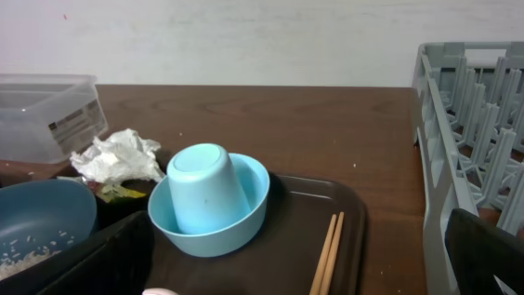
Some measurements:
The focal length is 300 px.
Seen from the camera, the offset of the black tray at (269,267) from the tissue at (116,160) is 0.208 meters right, 0.084 meters down and 0.115 meters back.
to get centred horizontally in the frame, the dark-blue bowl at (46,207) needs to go right.
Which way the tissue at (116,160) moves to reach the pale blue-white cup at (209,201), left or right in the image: right.
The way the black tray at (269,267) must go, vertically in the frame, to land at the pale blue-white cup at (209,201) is up.
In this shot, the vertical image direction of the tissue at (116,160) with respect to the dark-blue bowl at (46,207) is up.
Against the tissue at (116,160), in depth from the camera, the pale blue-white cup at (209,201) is closer.
